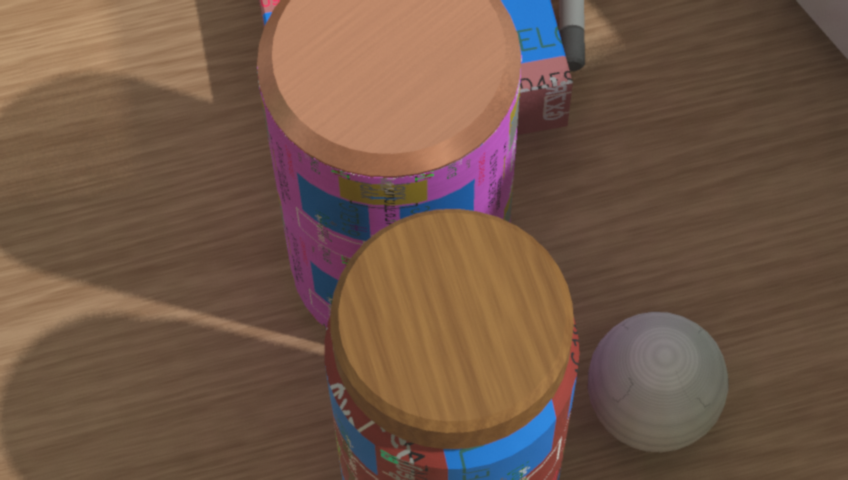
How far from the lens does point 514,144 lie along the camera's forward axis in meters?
0.497

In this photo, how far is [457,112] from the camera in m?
0.460

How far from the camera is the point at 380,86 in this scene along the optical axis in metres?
0.464

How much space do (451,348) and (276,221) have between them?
16.6cm

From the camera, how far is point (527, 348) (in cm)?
42.9

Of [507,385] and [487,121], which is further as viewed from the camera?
[487,121]

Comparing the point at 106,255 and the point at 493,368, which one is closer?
the point at 493,368

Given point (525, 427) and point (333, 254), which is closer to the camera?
point (525, 427)

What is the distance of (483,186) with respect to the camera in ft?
1.588

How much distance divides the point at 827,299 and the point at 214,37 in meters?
0.212

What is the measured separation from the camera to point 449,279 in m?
0.436

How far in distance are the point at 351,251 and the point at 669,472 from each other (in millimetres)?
121

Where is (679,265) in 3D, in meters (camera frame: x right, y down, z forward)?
(0.078, 0.008, 0.576)

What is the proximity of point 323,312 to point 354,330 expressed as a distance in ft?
0.401

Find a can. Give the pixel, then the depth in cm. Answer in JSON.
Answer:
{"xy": [384, 121], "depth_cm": 45.9}

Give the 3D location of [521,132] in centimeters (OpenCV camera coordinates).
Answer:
(3.1, -3.4, 59.4)

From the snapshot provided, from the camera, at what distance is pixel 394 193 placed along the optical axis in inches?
18.32

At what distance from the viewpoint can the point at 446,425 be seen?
0.422 metres
